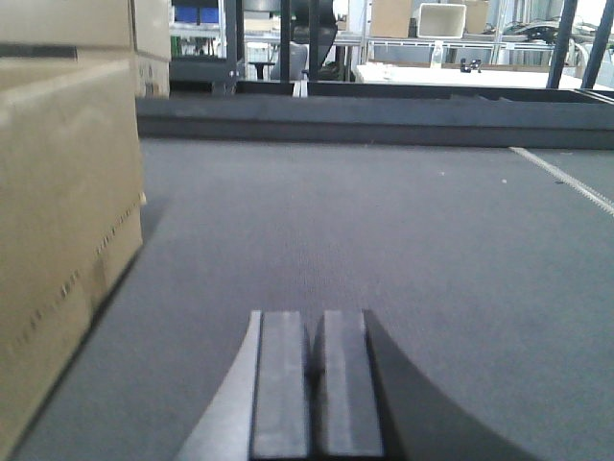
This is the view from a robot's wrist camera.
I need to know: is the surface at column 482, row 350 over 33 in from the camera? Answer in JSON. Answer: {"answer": false}
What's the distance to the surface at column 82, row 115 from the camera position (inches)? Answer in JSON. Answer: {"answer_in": 13.8}
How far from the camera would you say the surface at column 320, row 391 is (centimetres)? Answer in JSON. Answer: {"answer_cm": 9.0}
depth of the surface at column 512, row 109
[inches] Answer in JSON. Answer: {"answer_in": 36.7}
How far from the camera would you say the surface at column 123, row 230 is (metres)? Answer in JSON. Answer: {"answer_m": 0.456}
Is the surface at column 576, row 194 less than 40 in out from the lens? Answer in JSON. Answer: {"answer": true}
